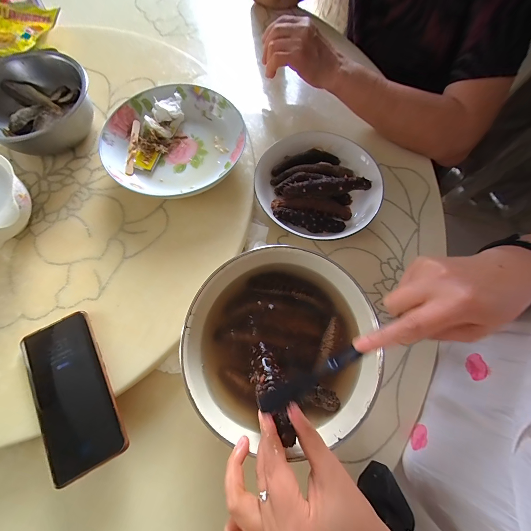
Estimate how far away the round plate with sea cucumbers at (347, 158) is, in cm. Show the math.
Edge pixels: (254, 185), (383, 185)
True size ≈ 19.9 cm
Size in the image = 383 - 254 = 129 px
Focal length ≈ 250 px
Distance from the camera = focal length × true size / size in the image = 250 × 19.9 / 129 = 38.6 cm
